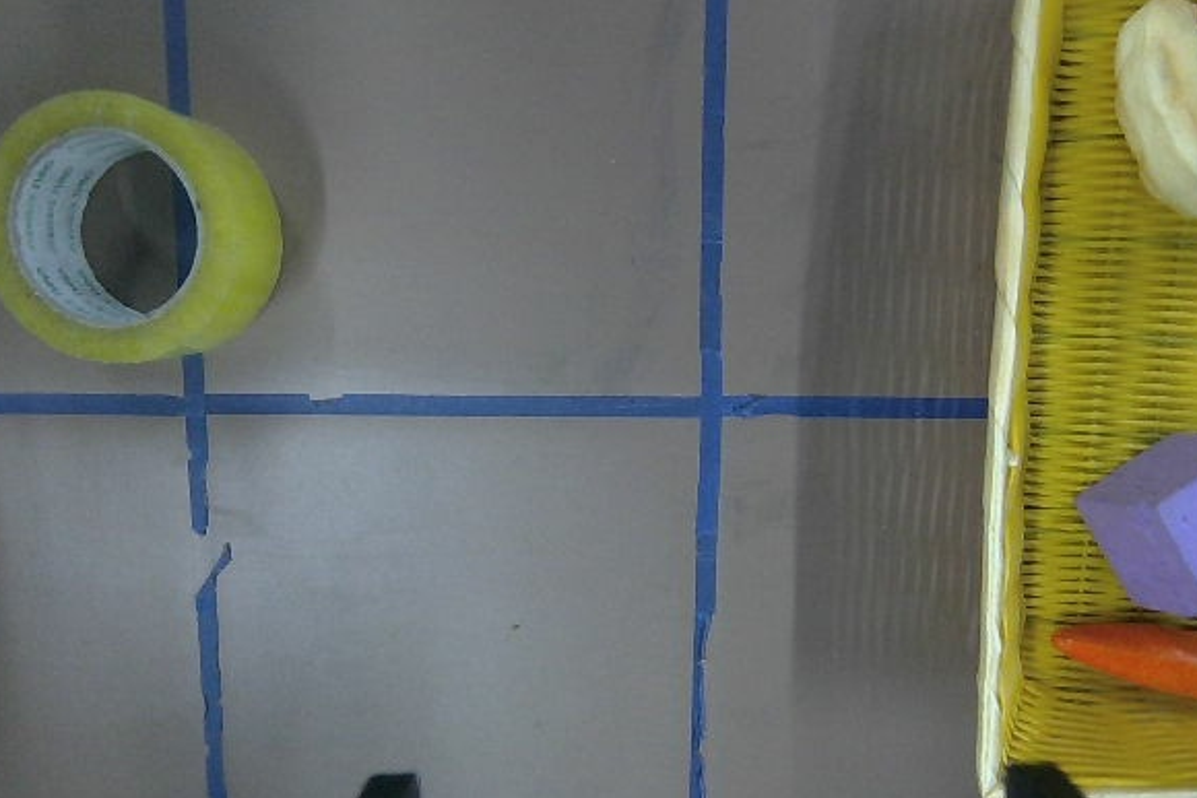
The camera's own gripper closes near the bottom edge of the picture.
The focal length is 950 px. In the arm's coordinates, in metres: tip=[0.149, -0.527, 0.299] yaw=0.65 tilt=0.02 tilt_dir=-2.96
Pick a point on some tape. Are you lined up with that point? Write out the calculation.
Tape: pixel (42, 174)
Where the gripper would land: (674, 511)
Error right in the image ≈ -0.268 m
Error up in the image ≈ 0.157 m
Image right, in the arm's axes = (cos(yaw), sin(yaw)) = (cos(0.65), sin(0.65)) = (0.796, 0.605)
Image up, in the arm's axes = (-sin(yaw), cos(yaw)) = (-0.605, 0.796)
Move = error right × image right + error up × image up = -0.268 × (0.796, 0.605) + 0.157 × (-0.605, 0.796) = (-0.308, -0.037) m
Target = tip + move = (0.149, -0.527) + (-0.308, -0.037) = (-0.159, -0.564) m
Distance to move = √((-0.308)² + (-0.037)²) = 0.310 m
Lined up (within 0.02 m)? 0.310 ≥ 0.02, so no
